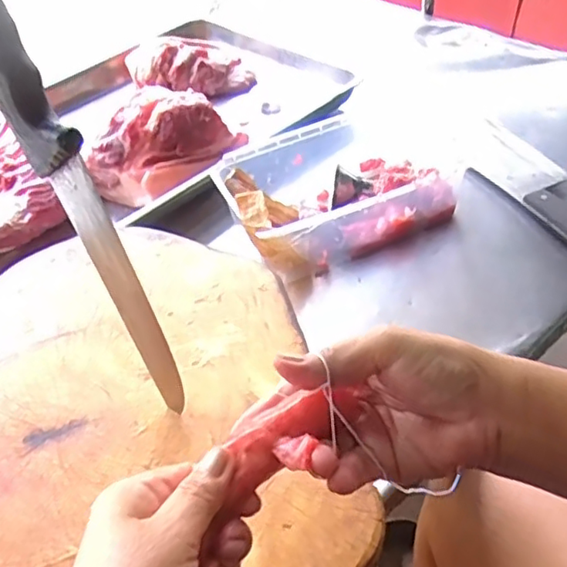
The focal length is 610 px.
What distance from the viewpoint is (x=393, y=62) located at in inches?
40.48

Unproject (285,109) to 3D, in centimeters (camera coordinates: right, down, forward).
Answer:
(0.2, -24.6, 86.6)

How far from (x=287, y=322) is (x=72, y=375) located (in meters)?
0.166

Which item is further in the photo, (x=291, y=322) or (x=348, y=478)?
(x=291, y=322)

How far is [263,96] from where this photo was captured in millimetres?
909

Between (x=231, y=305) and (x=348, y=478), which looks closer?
(x=348, y=478)

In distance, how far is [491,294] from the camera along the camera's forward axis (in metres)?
0.608

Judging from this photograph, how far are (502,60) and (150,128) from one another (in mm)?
555

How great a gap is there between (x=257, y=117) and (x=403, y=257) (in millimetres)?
343

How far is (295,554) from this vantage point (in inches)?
13.69

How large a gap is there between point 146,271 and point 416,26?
765 mm

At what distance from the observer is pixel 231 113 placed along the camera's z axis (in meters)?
0.909

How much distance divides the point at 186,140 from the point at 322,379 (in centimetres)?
49.2

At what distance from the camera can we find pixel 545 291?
60.0 centimetres

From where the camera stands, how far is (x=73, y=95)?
3.253ft

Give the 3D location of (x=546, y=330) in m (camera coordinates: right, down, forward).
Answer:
(0.243, 0.044, 0.567)

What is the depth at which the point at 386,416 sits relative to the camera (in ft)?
1.102

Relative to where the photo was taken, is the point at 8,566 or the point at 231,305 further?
the point at 231,305

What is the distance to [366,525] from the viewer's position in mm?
355

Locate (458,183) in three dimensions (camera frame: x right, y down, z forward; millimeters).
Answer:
(206, -117, 719)

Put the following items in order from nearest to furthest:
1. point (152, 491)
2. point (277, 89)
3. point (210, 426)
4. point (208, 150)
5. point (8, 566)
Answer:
point (152, 491) → point (8, 566) → point (210, 426) → point (208, 150) → point (277, 89)

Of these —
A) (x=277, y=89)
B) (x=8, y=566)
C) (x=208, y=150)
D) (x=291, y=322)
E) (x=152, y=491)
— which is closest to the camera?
(x=152, y=491)

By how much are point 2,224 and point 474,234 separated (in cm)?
52.1
